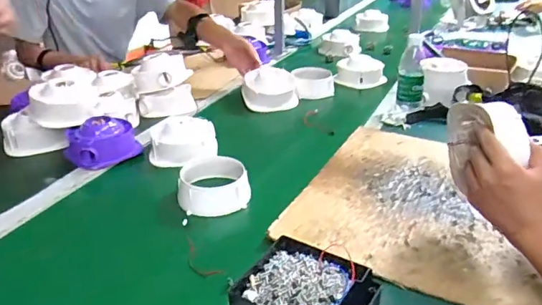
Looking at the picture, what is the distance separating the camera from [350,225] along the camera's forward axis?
0.734 meters

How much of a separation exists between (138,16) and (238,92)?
1.924 ft

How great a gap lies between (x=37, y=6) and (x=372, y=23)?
1.293m

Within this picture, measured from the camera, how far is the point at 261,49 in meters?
1.564

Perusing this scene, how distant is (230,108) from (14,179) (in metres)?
0.525

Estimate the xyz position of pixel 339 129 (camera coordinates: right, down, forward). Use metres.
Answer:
(0.195, -0.064, 1.325)

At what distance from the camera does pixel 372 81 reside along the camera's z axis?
4.474 feet

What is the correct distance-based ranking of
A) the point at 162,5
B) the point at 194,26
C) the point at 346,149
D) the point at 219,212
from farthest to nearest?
the point at 162,5 → the point at 194,26 → the point at 346,149 → the point at 219,212

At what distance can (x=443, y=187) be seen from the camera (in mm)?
837

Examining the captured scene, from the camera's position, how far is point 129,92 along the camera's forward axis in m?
1.165

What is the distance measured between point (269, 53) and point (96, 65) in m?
0.573

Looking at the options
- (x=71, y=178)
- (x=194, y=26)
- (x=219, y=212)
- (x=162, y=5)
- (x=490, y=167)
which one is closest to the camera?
(x=490, y=167)

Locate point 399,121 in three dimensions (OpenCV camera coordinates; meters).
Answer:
(0.305, -0.074, 1.101)

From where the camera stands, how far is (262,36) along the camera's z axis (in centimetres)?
176.1

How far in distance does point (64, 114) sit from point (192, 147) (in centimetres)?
27.3

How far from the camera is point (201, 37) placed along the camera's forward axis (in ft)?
4.546

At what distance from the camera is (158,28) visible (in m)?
1.583

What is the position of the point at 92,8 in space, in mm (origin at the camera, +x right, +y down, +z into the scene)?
(-575, -464, 1500)

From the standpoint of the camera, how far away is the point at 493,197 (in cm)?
58.8

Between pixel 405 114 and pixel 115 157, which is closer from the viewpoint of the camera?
pixel 115 157

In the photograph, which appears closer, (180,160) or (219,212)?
(219,212)

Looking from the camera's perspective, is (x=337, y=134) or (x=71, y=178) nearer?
(x=71, y=178)

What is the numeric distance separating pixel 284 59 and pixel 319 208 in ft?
3.093
